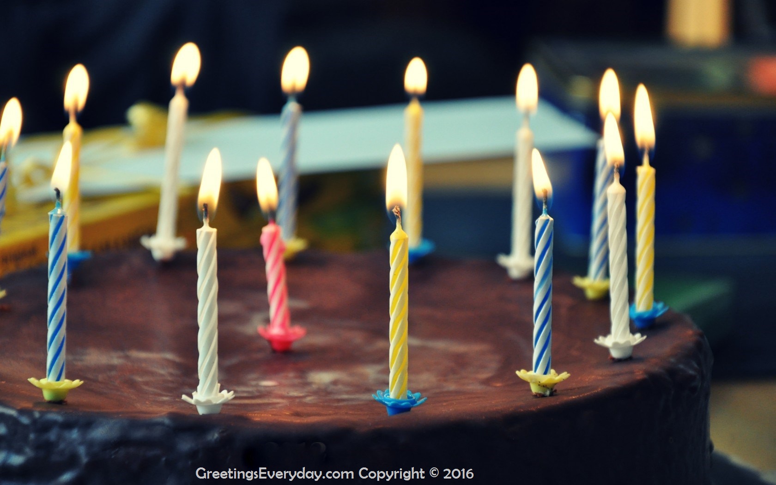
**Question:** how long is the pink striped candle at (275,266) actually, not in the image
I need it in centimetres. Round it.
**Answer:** Roughly 6 cm

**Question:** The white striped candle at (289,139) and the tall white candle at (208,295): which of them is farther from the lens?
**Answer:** The white striped candle

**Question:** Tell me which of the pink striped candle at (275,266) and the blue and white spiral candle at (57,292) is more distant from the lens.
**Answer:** The pink striped candle

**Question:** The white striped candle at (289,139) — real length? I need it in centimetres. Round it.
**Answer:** Roughly 7 cm

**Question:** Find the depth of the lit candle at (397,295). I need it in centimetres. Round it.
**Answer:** Roughly 42 cm

